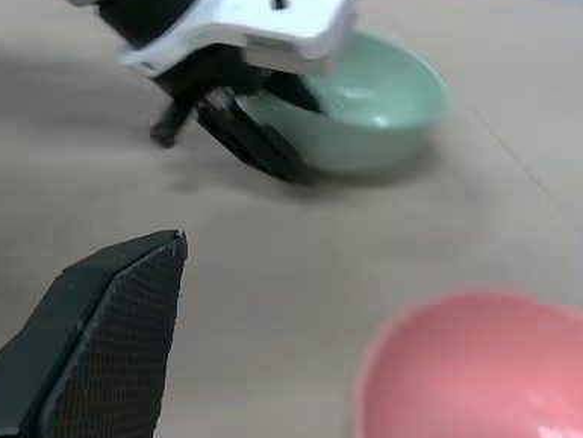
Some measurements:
Q1. Where in the image can you see the pink bowl? It may not be in the frame, in which case answer 'absent'.
A1. (511, 426)

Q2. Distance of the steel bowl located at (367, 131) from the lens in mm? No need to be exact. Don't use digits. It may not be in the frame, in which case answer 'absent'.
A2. absent

Q3. depth from camera for the green bowl located at (383, 100)
In mm, please. No need to be exact. Don't use digits. It may not be in the frame, in which case answer 'absent'.
A3. four hundred thirteen millimetres

Q4. Is it more than 710 millimetres from the camera to the surface at (265, 128)? (Y/N)
A4. N

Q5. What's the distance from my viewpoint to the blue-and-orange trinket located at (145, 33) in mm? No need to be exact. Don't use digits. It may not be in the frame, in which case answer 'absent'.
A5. absent

